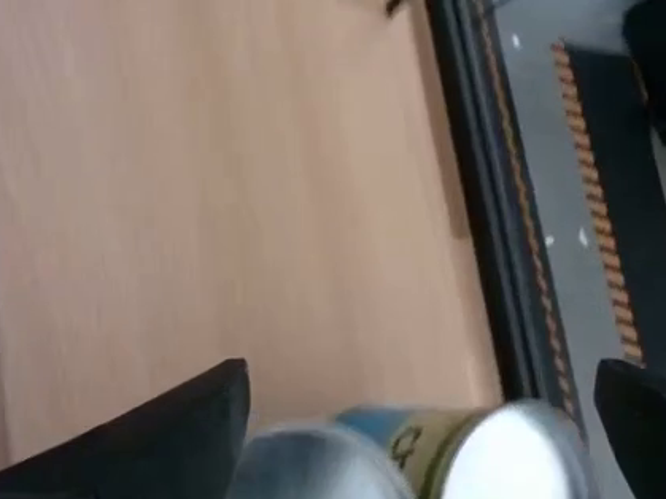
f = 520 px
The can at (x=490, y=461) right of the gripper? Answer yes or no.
Yes.
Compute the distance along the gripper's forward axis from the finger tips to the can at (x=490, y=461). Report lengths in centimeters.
2.2cm.
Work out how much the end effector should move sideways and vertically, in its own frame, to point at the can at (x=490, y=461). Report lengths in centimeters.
Right 1.9cm / down 3.9cm.
